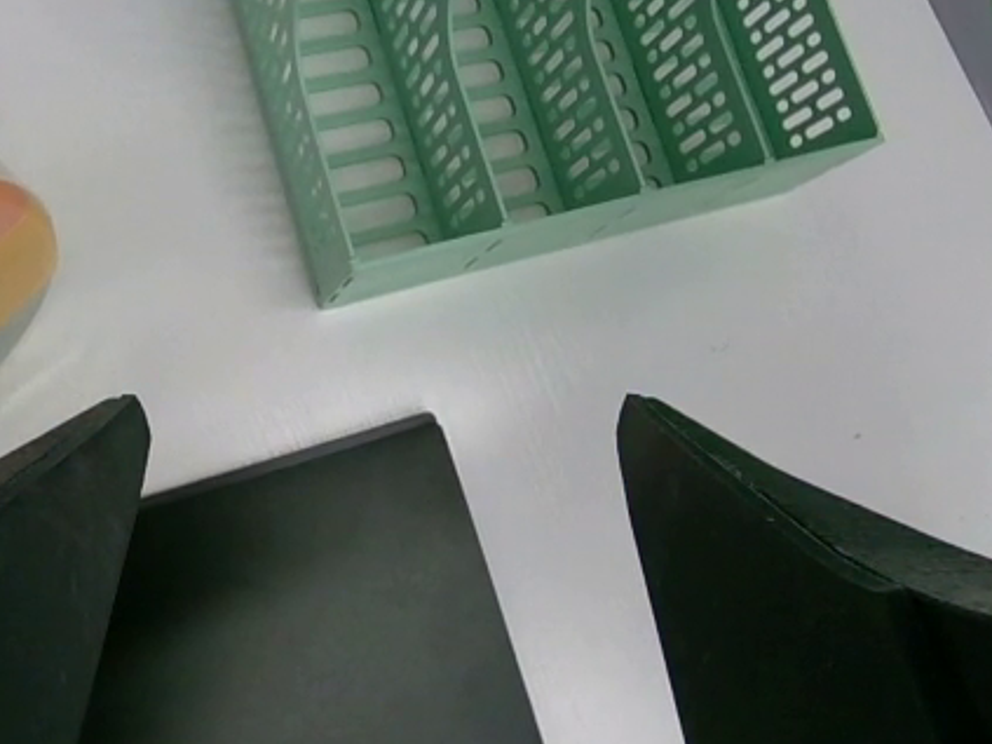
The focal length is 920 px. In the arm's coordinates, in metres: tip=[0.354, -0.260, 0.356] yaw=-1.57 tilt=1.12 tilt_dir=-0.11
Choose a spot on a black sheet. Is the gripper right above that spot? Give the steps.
Black sheet: pixel (291, 688)
Spot straight below the gripper: (242, 477)
Error right in the image ~ 0.028 m
Error up in the image ~ -0.104 m
Image right, in the arm's axes = (cos(yaw), sin(yaw)) = (cos(-1.57), sin(-1.57)) = (0.001, -1.000)
Image up, in the arm's axes = (-sin(yaw), cos(yaw)) = (1.000, 0.001)
Move = error right * image right + error up * image up = 0.028 * (0.001, -1.000) + (-0.104) * (1.000, 0.001) = (-0.104, -0.028) m
Target = tip + move = (0.354, -0.260) + (-0.104, -0.028) = (0.250, -0.288) m
Distance to move = sqrt((-0.104)**2 + (-0.028)**2) = 0.108 m
Lined up (within 0.02 m)? 0.108 >= 0.02, so no
